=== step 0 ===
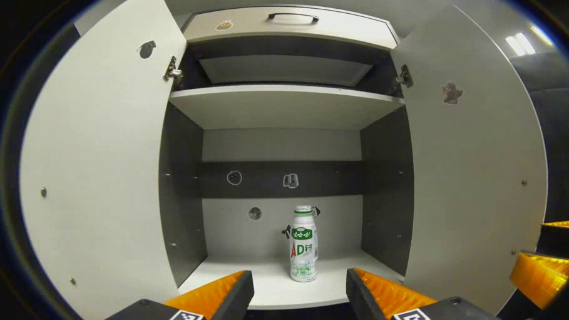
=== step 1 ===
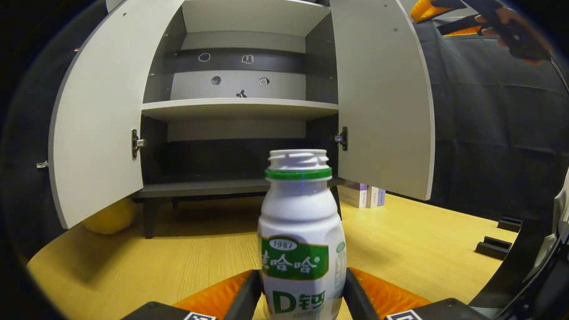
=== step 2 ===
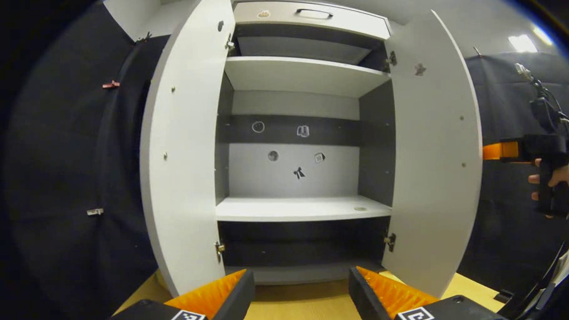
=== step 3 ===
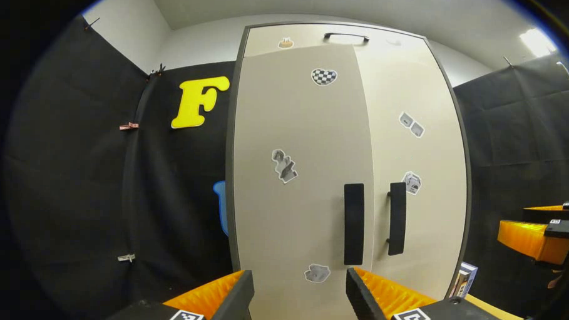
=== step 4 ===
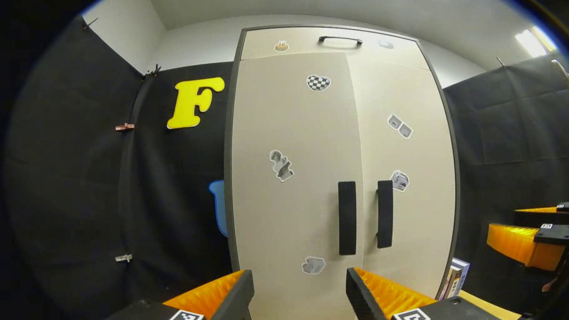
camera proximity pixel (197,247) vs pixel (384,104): Pixel (384,104)
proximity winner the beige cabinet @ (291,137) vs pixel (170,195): The beige cabinet @ (291,137)
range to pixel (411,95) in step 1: 25.6 centimetres
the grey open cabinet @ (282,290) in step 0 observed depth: 33.6 centimetres
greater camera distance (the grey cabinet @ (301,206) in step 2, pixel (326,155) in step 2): Pixel (326,155) in step 2
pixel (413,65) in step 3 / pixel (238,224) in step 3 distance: 56.7 centimetres
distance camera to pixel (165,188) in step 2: 21.9 centimetres
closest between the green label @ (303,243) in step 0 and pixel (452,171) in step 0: Pixel (452,171) in step 0
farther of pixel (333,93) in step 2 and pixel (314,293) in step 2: Pixel (333,93) in step 2
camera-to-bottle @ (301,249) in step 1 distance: 9.3 centimetres
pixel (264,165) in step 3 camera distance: 34.7 centimetres
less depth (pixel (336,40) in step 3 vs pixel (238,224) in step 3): Pixel (238,224) in step 3
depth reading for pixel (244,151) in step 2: 72.4 centimetres
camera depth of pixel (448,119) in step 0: 23.4 centimetres
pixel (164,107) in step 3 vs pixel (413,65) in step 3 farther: Pixel (164,107) in step 3
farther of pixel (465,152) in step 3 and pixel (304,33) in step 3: Pixel (304,33) in step 3
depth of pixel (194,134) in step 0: 51.4 centimetres
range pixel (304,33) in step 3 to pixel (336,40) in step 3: 8.7 centimetres
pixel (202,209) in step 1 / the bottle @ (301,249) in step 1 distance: 54.6 centimetres
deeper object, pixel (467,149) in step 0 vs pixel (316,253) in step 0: Pixel (316,253) in step 0
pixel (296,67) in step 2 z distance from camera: 53.1 centimetres
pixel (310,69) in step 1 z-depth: 67.6 centimetres
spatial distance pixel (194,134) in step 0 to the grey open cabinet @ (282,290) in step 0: 49.4 centimetres
